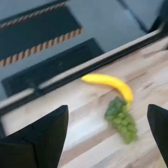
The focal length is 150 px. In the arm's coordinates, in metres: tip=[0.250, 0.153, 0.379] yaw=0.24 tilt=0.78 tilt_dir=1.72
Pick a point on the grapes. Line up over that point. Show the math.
Grapes: at (121, 119)
Spot straight below the gripper: (86, 144)
Error right in the image ≈ 0.101 m
Error up in the image ≈ 0.069 m
Image right, in the arm's axes = (cos(yaw), sin(yaw)) = (cos(0.24), sin(0.24)) = (0.971, 0.238)
Image up, in the arm's axes = (-sin(yaw), cos(yaw)) = (-0.238, 0.971)
Move = error right × image right + error up × image up = 0.101 × (0.971, 0.238) + 0.069 × (-0.238, 0.971) = (0.082, 0.091) m
Goal = tip + move = (0.250, 0.153) + (0.082, 0.091) = (0.332, 0.244) m
Distance to move = √(0.082² + 0.091²) = 0.122 m
Lined up before moving (within 0.02 m)? 0.122 ≥ 0.02, so no
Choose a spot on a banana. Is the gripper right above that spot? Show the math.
Banana: at (109, 84)
Spot straight below the gripper: (86, 144)
Error right in the image ≈ 0.073 m
Error up in the image ≈ 0.193 m
Image right, in the arm's axes = (cos(yaw), sin(yaw)) = (cos(0.24), sin(0.24)) = (0.971, 0.238)
Image up, in the arm's axes = (-sin(yaw), cos(yaw)) = (-0.238, 0.971)
Move = error right × image right + error up × image up = 0.073 × (0.971, 0.238) + 0.193 × (-0.238, 0.971) = (0.025, 0.205) m
Goal = tip + move = (0.250, 0.153) + (0.025, 0.205) = (0.275, 0.358) m
Distance to move = √(0.025² + 0.205²) = 0.207 m
Lined up (within 0.02 m)? 0.207 ≥ 0.02, so no
